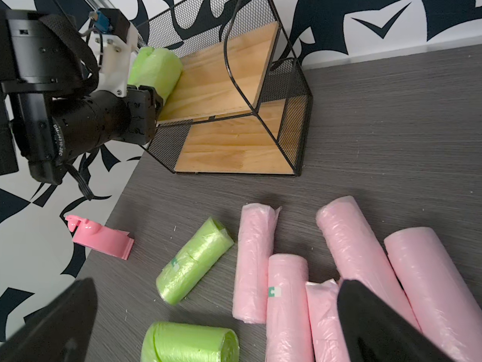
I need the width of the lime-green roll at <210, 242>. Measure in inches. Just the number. 2.0
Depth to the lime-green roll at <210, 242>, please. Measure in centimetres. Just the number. 39.9
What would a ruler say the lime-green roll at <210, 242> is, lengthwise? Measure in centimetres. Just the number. 13.8
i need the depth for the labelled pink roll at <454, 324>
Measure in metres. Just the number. 0.218
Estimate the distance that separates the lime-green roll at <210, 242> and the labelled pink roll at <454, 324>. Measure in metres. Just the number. 0.280
